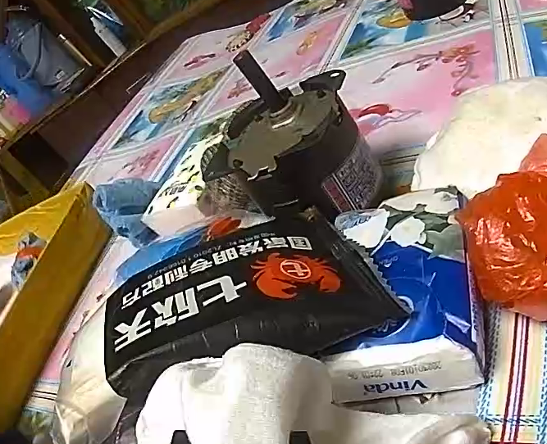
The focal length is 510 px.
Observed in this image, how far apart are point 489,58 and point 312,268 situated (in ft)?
0.678

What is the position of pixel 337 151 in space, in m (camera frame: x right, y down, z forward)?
(0.026, -0.029, 0.201)

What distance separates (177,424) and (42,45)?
186.7cm

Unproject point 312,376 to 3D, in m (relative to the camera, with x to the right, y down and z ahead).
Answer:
(0.010, 0.040, 0.127)

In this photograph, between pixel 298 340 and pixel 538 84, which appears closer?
pixel 298 340

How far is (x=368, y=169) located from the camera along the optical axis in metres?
0.215

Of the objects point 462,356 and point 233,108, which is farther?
point 233,108

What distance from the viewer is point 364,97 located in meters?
0.324

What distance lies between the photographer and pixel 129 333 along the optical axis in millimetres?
160

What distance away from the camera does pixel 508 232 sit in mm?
137

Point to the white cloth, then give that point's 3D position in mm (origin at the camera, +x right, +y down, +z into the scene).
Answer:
[258,404], at (-3, 43, 113)

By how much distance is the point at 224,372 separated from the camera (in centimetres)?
12.3

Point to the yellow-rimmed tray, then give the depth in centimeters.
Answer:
[12,322], 29.9 centimeters

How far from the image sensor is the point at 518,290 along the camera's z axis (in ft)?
0.432

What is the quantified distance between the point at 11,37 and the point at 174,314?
1.896 meters

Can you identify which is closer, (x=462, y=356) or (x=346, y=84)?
(x=462, y=356)

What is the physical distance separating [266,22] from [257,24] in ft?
0.087

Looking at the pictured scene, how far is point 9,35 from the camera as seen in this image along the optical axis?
1.637m

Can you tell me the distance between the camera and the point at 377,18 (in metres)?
0.433
